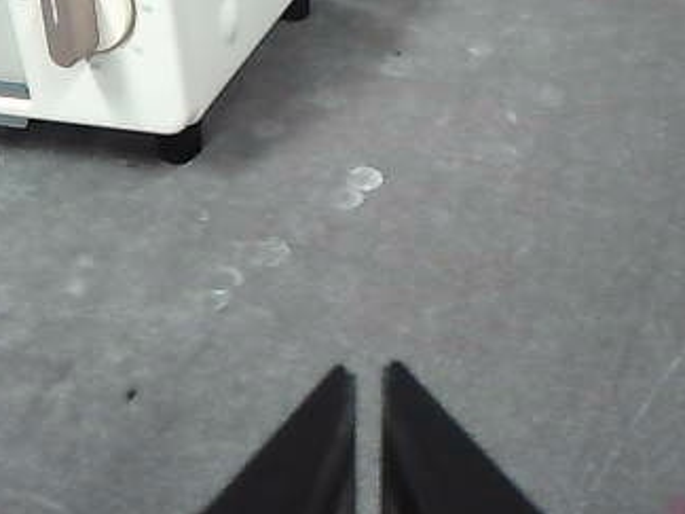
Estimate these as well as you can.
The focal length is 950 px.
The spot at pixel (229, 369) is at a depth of 294 mm.
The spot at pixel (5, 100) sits 364 mm from the camera.
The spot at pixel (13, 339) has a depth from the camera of 308 mm.
